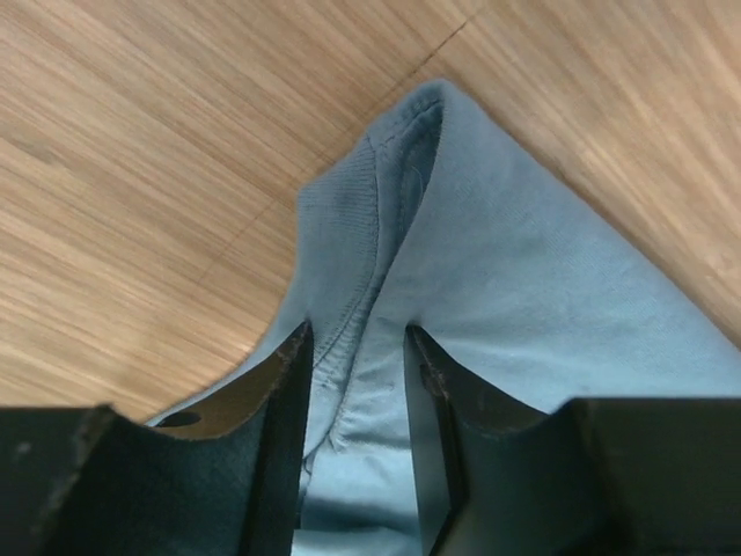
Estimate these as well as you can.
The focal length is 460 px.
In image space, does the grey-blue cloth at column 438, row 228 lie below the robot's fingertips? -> No.
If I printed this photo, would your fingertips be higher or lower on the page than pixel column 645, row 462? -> The fingertips are higher in the photo.
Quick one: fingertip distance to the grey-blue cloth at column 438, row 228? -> I estimate 4.5 cm.
